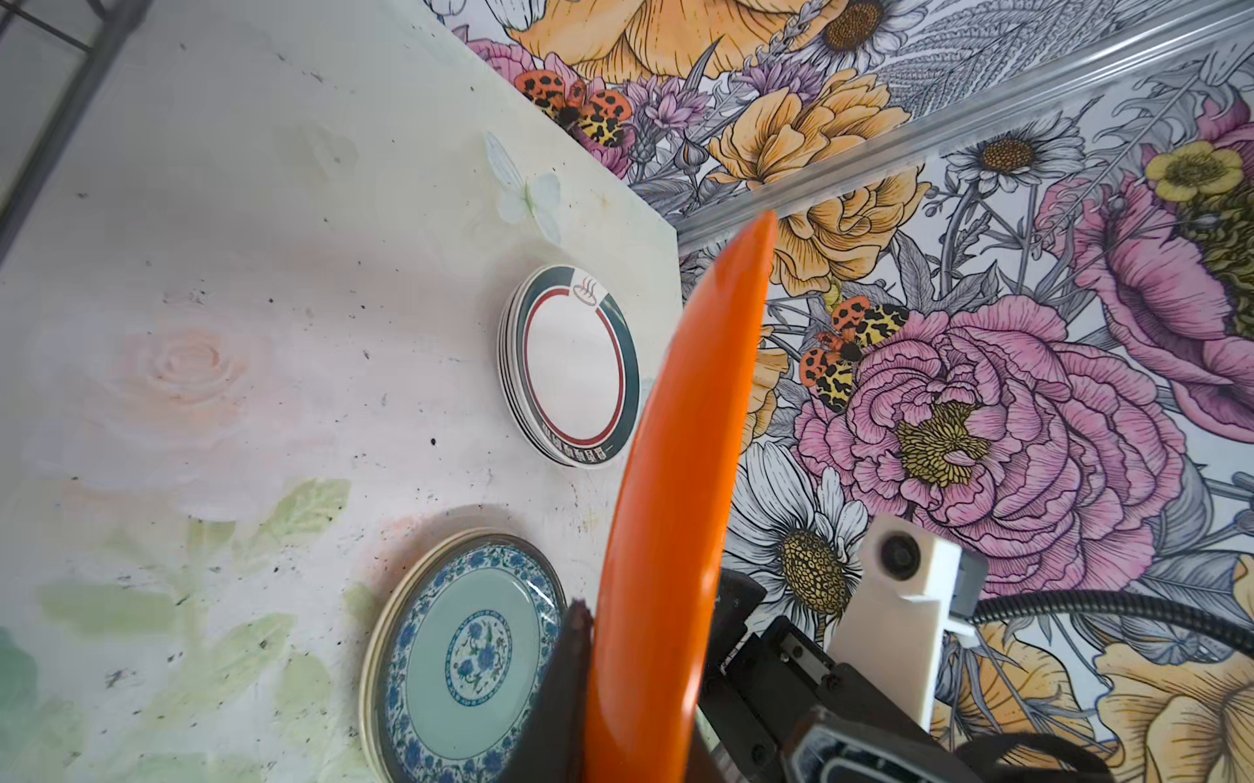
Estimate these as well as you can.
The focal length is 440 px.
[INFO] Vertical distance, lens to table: 11.7 in
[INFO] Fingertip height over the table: 9.2 in
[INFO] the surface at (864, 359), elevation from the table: 9.1 in
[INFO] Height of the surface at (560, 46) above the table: 2.3 in
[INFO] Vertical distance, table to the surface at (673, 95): 4.5 in
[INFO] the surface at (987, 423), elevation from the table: 13.6 in
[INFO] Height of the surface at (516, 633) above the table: 0.7 in
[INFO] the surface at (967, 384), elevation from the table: 13.2 in
